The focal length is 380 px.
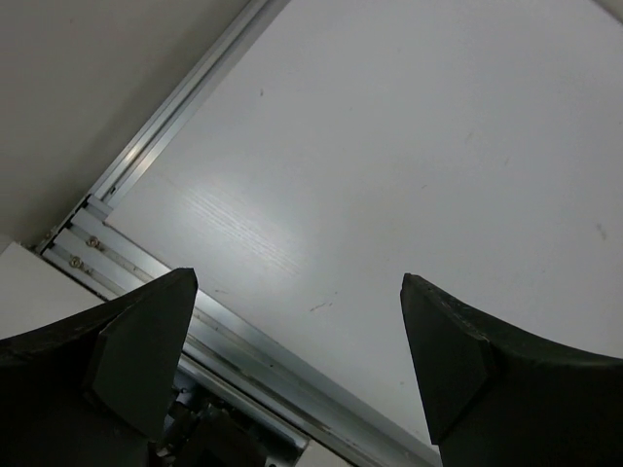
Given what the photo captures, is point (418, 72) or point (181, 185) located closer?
point (181, 185)

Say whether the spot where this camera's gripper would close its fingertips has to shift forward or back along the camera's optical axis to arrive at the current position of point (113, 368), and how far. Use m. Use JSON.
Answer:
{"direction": "back", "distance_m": 0.059}

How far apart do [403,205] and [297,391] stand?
0.873 feet

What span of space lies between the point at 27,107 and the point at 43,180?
0.320 ft

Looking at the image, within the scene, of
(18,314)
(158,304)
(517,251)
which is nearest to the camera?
(158,304)

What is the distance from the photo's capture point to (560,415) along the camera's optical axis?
57 mm

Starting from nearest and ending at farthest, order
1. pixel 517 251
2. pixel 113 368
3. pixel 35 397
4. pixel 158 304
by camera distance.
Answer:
pixel 35 397
pixel 113 368
pixel 158 304
pixel 517 251

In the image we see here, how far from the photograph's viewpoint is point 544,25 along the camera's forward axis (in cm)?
56.3

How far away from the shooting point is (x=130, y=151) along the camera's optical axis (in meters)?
0.47

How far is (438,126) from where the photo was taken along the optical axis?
51.6cm

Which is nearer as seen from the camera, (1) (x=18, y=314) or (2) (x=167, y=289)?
(2) (x=167, y=289)

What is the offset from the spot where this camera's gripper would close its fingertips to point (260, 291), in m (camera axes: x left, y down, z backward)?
(0.054, 0.048, -0.304)

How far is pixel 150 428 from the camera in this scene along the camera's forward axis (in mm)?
111

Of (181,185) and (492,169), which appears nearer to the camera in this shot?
(181,185)

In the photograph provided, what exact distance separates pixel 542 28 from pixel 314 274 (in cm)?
50.1

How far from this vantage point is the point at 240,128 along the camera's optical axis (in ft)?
1.55

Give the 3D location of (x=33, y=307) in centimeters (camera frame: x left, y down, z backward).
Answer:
(30.0, 7.7, -40.8)

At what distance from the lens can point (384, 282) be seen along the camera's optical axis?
47.9 centimetres

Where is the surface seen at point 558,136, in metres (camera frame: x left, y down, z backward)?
(-0.355, -0.145, -0.545)

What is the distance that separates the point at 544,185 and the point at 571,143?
82mm

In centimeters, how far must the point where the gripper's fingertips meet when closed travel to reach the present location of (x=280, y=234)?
31.7

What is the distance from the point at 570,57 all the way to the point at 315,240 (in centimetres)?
47.8

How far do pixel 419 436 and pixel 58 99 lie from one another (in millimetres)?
532

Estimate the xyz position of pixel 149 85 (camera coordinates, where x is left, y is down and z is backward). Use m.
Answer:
(0.192, -0.180, -0.450)

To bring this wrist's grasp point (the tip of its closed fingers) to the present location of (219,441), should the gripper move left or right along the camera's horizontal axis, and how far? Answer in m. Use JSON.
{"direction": "left", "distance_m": 0.068}

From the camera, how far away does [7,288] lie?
1.333 ft

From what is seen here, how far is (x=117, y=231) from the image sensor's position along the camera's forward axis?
0.44 metres
